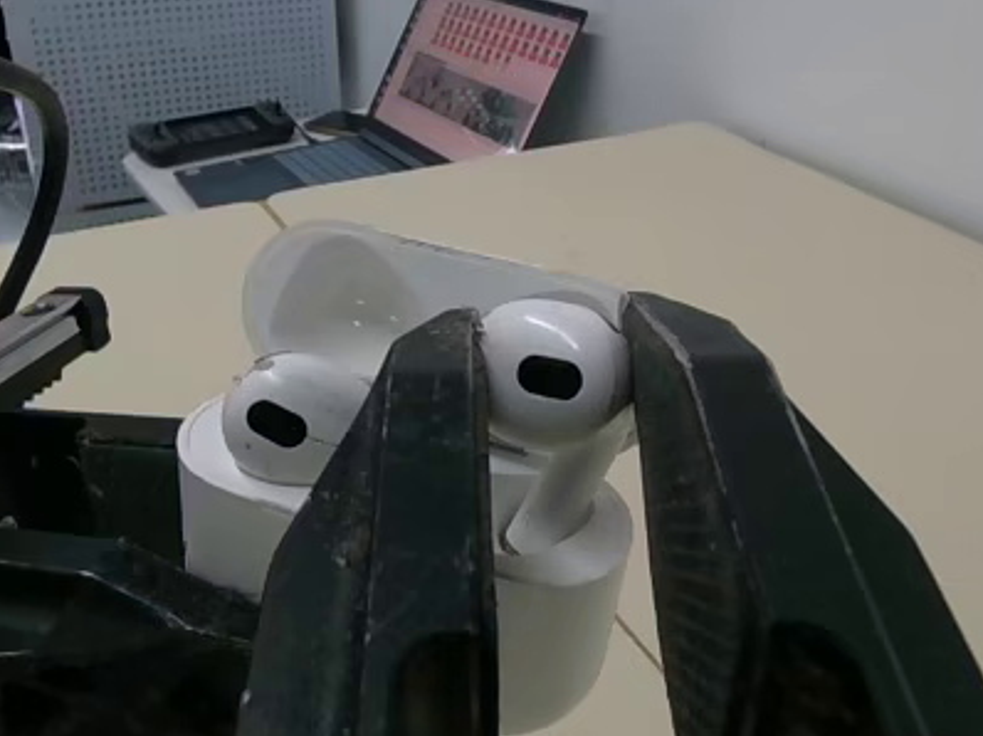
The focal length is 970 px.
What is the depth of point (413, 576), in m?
0.062
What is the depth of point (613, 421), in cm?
9.7
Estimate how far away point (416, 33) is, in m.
1.183
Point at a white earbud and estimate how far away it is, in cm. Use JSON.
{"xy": [290, 408], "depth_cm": 10.5}
